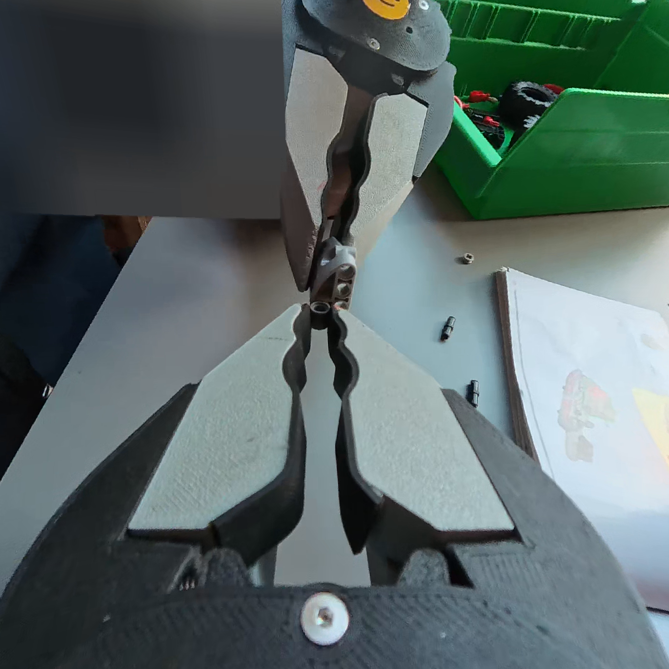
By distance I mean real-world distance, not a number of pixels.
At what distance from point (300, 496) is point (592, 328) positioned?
26.7 centimetres

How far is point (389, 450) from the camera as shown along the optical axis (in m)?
0.078

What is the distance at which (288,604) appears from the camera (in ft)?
0.163

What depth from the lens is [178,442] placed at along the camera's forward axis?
0.255 ft

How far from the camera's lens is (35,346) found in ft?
0.652

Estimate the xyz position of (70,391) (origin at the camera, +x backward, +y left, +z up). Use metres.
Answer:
(-0.180, 0.124, -0.027)

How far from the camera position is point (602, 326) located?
0.904 ft

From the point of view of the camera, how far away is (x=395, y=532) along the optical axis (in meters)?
0.066

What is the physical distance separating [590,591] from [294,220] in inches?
5.56

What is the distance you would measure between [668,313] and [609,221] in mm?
101

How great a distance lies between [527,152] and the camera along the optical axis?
10.33 inches

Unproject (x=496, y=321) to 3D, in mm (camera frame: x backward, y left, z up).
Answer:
(-262, -105, 8)

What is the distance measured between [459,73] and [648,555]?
0.433m

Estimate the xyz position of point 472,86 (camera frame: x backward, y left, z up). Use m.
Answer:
(-0.429, -0.143, 0.260)

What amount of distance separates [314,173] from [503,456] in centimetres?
12.7

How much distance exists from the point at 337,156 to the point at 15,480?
0.219 meters

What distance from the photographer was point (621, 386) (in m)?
0.246

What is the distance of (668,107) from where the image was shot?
10.40 inches
